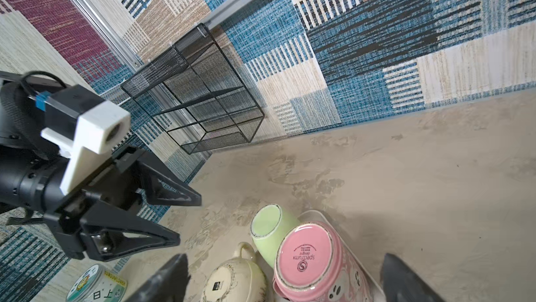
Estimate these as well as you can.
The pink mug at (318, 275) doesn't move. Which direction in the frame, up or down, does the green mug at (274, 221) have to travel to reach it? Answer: down
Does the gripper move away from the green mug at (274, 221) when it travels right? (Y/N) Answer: Y
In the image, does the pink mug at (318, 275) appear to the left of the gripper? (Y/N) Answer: N
